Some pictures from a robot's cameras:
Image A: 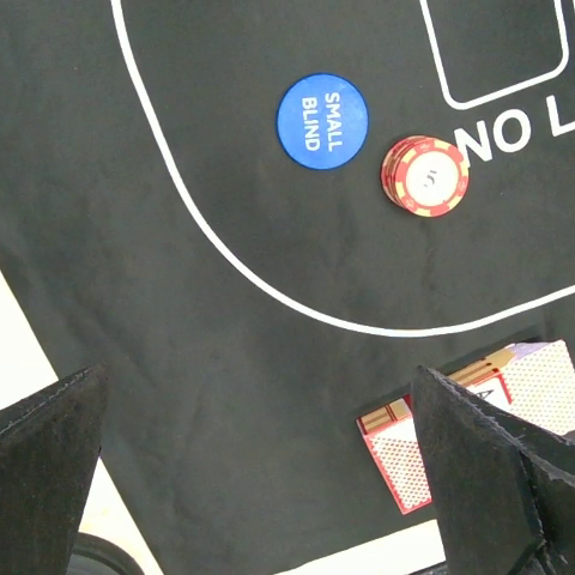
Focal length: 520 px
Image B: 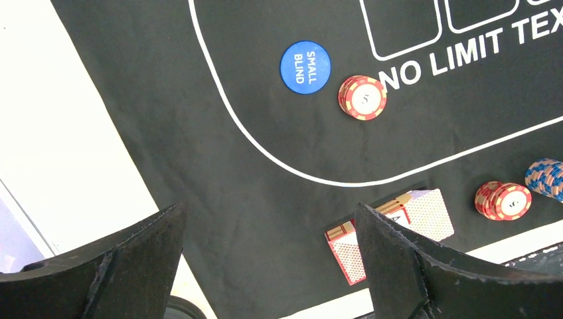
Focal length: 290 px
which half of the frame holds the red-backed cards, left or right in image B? right
